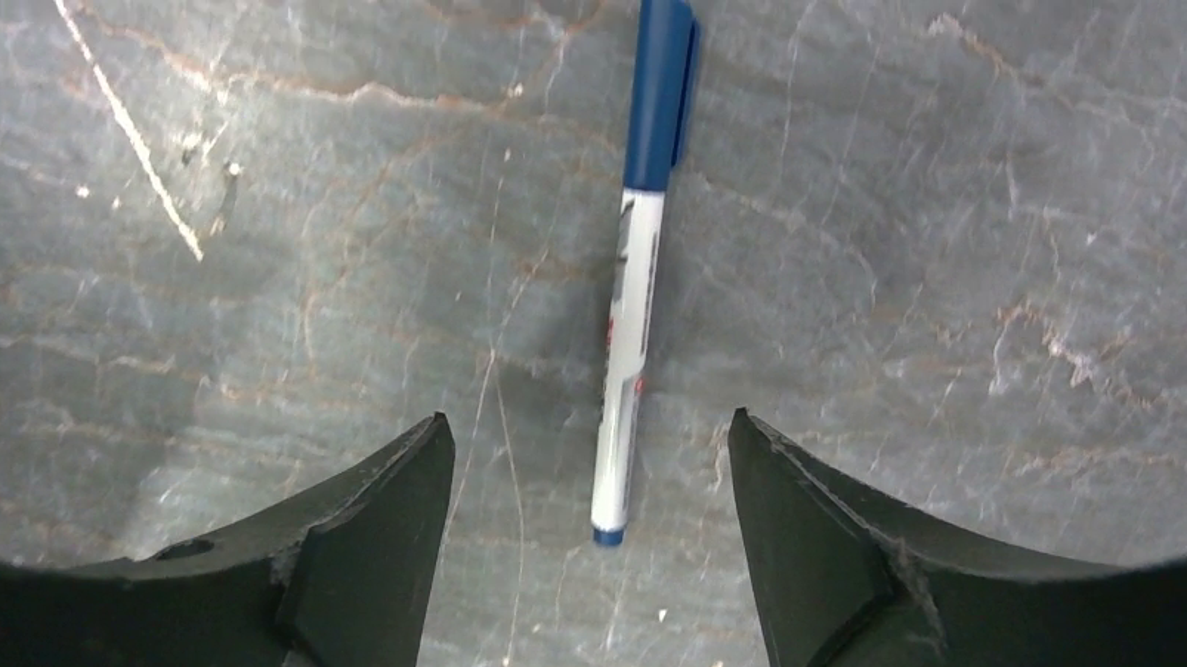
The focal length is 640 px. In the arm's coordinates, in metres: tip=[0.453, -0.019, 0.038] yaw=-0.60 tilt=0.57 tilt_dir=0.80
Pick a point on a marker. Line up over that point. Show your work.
Marker: pixel (633, 311)
Spot straight below the gripper: (581, 384)
Error right in the picture: about 0.013 m
Error up in the picture: about 0.023 m
Picture right, in the arm's axes = (cos(yaw), sin(yaw)) = (cos(-0.60), sin(-0.60)) = (0.825, -0.565)
Picture up, in the arm's axes = (-sin(yaw), cos(yaw)) = (0.565, 0.825)
Move = error right * picture right + error up * picture up = 0.013 * (0.825, -0.565) + 0.023 * (0.565, 0.825) = (0.024, 0.012) m
Target = tip + move = (0.453, -0.019) + (0.024, 0.012) = (0.477, -0.007) m
Distance to move = sqrt(0.024^2 + 0.012^2) = 0.027 m
Lined up to begin with (within 0.02 m)? 0.027 >= 0.02, so no
